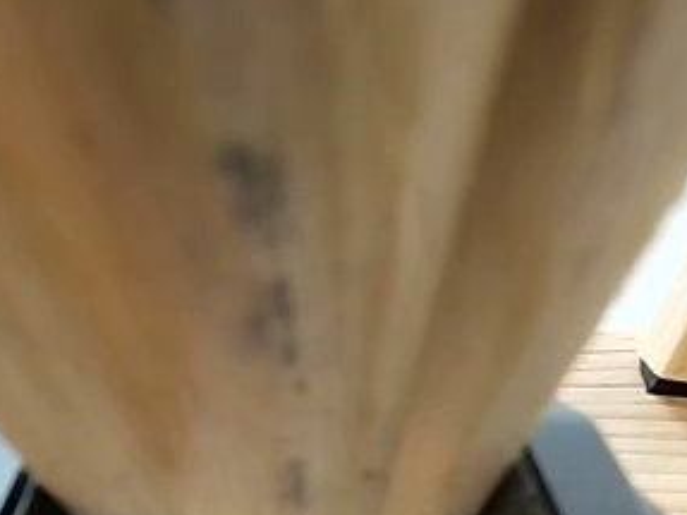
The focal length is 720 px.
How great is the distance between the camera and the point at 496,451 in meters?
0.067

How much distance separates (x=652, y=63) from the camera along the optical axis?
4.2 centimetres

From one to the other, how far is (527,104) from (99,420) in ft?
0.131

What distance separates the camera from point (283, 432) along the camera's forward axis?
0.058 meters

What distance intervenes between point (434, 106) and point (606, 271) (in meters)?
0.021

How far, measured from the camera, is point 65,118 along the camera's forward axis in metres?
0.039

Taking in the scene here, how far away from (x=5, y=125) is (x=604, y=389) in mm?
220

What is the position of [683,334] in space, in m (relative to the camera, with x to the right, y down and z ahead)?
(0.103, 0.024, 0.223)

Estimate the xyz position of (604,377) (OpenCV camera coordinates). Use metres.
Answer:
(0.083, 0.039, 0.233)

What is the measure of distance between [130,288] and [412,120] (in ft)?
0.070

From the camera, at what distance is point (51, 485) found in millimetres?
65

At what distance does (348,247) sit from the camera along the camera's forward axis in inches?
1.81

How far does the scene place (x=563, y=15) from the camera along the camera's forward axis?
39 millimetres

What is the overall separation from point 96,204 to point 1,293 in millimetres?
11

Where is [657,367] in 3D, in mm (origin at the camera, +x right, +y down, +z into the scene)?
(98, 35, 230)

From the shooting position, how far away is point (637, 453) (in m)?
0.210

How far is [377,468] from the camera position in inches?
2.48
